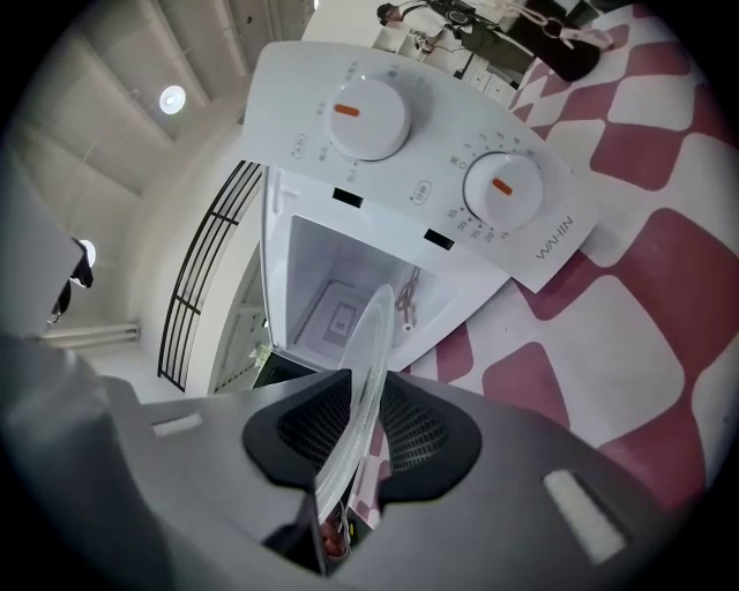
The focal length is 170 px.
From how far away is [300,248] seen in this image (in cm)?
18.0

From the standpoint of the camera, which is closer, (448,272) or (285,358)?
(448,272)

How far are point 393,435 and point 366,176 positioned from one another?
14.6 cm

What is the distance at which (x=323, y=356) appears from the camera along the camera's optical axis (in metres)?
0.344

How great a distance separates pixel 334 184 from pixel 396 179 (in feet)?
0.107

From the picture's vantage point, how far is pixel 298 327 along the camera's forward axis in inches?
13.14

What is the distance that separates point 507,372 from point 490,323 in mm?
57

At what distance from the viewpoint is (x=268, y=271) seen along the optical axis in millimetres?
181

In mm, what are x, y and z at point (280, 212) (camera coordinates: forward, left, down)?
(133, 77, -67)

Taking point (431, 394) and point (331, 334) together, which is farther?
point (331, 334)

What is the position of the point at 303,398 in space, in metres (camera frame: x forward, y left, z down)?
(0.069, 0.030, 0.050)

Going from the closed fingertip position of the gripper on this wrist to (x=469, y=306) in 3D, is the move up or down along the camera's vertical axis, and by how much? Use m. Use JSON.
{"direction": "up", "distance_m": 0.038}

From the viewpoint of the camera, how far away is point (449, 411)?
0.060 metres

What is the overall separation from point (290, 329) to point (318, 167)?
26.7 centimetres

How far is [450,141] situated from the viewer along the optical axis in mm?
58

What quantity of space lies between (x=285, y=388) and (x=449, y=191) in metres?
0.126

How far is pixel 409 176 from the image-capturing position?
2.84 inches

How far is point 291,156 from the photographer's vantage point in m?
0.077

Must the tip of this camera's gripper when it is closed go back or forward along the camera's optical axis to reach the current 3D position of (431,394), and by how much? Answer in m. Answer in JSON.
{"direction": "back", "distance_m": 0.032}

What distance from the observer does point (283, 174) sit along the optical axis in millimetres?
111

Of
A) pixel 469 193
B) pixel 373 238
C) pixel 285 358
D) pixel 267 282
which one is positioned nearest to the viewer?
pixel 469 193

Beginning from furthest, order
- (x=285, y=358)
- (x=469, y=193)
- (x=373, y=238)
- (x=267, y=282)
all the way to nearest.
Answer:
(x=285, y=358)
(x=267, y=282)
(x=373, y=238)
(x=469, y=193)

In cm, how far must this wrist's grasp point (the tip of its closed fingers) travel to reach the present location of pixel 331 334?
30.2

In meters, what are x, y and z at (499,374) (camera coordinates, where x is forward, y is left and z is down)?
(0.120, -0.111, 0.072)

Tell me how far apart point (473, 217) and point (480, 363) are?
14.1 centimetres

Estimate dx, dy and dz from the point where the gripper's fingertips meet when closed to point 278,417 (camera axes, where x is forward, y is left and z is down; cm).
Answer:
(-5.2, 2.8, -0.4)

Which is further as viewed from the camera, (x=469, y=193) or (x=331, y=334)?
(x=331, y=334)
